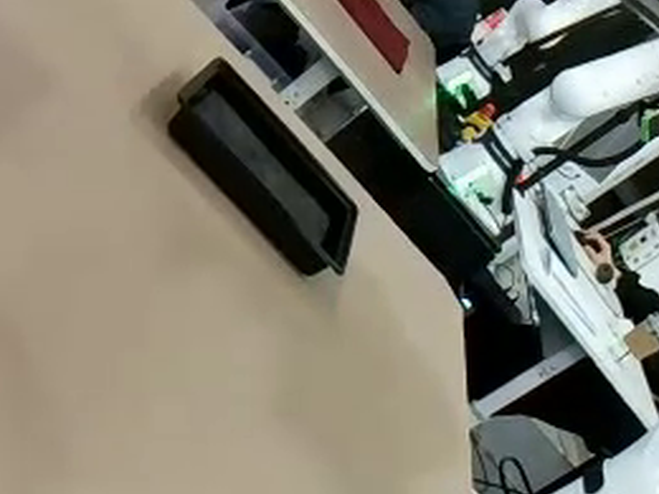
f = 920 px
- In the actual world, point (368, 254) is how far from point (297, 234) in cm? Return JSON.
- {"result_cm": 17.9}
- Point (297, 234) — depth in cm? Return JSON.
- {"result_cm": 70.6}
- What's the camera's distance to point (234, 110) in cm? Return JSON.
- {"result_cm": 78.8}
